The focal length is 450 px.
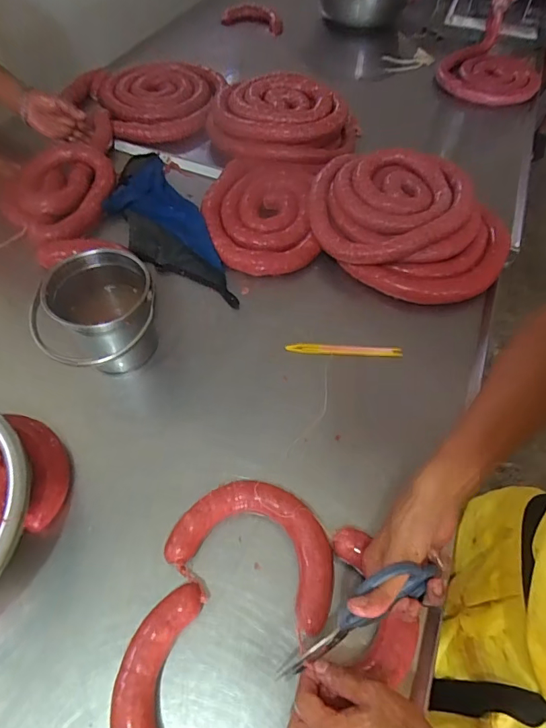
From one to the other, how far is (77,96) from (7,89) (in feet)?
0.55

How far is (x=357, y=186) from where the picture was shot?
2.623 feet

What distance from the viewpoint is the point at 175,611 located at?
0.47m

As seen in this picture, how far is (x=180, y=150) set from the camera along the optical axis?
994mm

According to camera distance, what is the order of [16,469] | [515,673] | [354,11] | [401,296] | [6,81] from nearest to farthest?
[515,673] < [16,469] < [401,296] < [6,81] < [354,11]

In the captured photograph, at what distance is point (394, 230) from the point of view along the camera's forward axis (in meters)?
0.76

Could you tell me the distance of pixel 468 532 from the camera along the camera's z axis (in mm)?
516

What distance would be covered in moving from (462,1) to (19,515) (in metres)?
1.89

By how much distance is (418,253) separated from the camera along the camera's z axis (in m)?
0.76

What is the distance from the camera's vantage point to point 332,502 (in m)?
0.59

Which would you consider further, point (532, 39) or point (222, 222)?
point (532, 39)

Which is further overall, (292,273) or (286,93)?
(286,93)

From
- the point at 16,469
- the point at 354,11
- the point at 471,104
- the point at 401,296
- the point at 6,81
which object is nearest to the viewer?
the point at 16,469

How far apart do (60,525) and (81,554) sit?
0.05 metres

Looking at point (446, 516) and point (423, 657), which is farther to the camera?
point (423, 657)

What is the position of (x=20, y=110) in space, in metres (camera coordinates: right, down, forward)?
(-0.485, -0.487, 0.859)

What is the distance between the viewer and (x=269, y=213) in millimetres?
867

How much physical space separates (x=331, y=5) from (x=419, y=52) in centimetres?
28.8

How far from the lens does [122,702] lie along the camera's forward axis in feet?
1.38

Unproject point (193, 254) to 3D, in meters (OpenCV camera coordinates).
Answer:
(-0.140, -0.192, 0.787)

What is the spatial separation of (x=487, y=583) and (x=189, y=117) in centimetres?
107.4

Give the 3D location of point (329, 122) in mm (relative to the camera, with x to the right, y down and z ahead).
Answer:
(117, -503, 934)

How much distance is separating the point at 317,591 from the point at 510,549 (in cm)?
19.8
